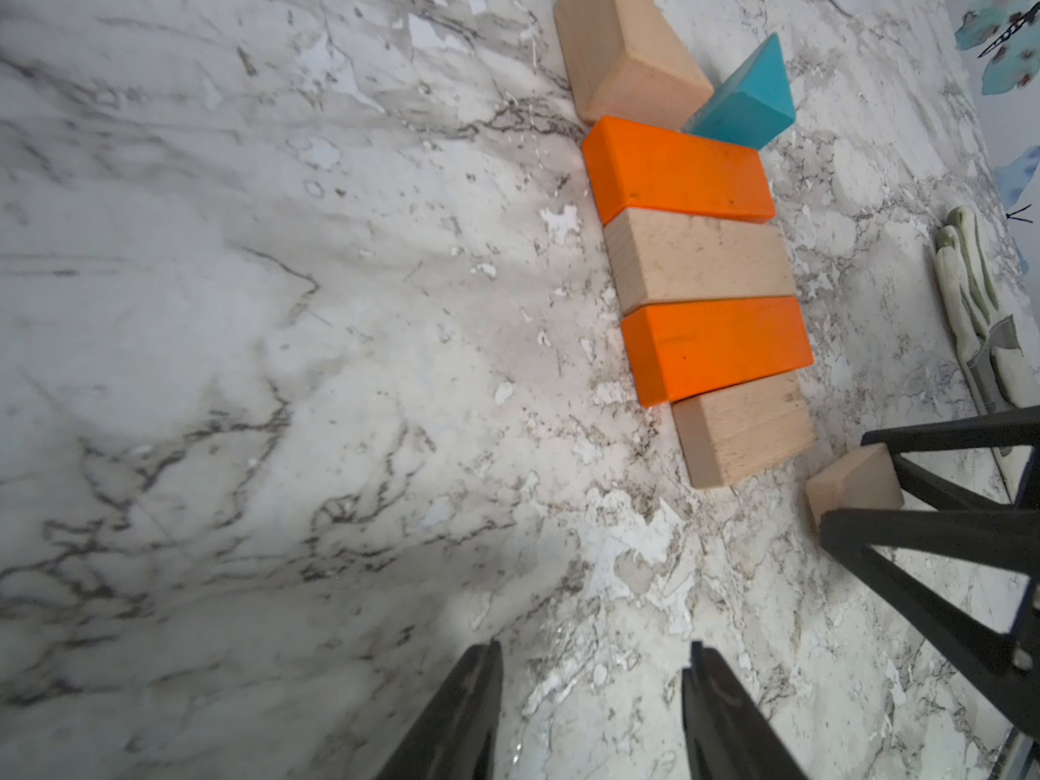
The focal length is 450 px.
Roughly how far is the teal triangle at (745,97) from the tan triangle at (628,63) in the actual scene (cm)? 5.9 cm
what is distance between the tan rectangle at (742,435) and the orange bar at (676,170)
Use cm. 9.1 cm
Grasp planning: width of the tan bar at (701,261) (cm)? 3.0 cm
Of the two, the tan triangle at (628,63) and the teal triangle at (745,97), which is closest to the camera? the tan triangle
What is the depth value of the tan bar at (701,261) (cm)? 15.8 cm
